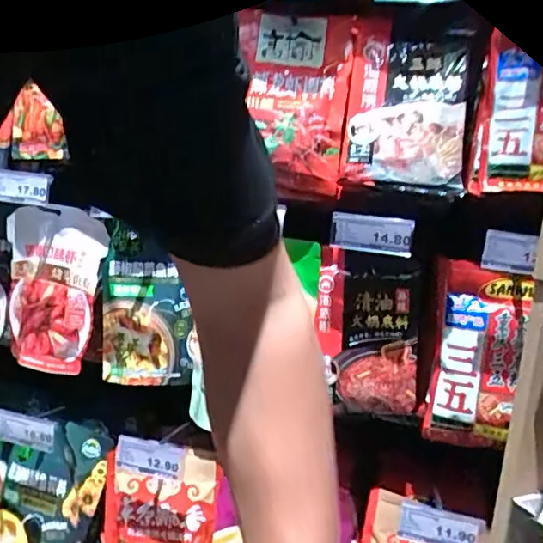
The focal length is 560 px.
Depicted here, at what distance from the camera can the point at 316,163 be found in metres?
0.71

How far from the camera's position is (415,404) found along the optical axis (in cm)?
75.7

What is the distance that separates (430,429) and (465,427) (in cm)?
4.8

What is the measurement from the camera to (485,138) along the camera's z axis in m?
0.70

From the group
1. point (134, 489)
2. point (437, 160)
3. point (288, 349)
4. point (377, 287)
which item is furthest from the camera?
point (134, 489)

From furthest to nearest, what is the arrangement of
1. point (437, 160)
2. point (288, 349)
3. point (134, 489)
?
point (134, 489)
point (437, 160)
point (288, 349)

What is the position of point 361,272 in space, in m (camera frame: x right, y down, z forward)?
(0.120, 0.002, 0.743)

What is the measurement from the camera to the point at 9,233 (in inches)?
35.17

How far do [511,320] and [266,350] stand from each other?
48.1 cm

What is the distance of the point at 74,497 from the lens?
83.1cm

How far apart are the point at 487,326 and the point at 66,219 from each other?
0.64m

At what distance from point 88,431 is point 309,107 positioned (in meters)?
0.61

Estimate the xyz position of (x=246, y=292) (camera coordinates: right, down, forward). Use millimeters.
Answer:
(-15, 12, 330)

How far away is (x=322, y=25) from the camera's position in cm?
72.7

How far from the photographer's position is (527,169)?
668mm

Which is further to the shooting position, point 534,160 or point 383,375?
point 383,375

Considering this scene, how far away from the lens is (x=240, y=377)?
1.098 feet

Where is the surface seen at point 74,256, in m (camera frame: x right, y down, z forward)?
(-0.302, -0.023, 0.852)

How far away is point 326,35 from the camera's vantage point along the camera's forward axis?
0.73 m

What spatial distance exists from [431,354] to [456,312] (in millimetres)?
66

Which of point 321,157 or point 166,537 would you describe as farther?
point 166,537

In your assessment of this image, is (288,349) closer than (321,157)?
Yes

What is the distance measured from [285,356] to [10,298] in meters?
0.74
